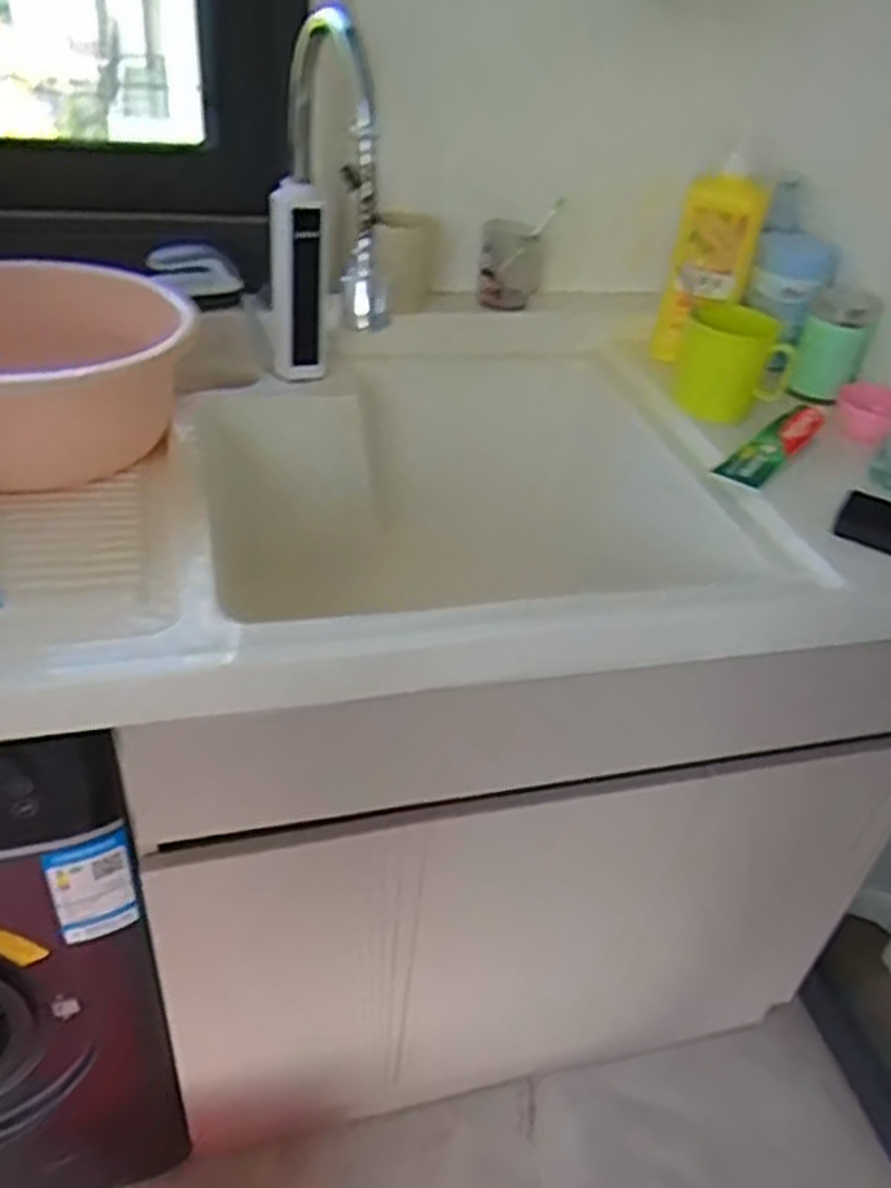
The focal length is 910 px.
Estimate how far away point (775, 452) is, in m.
0.979
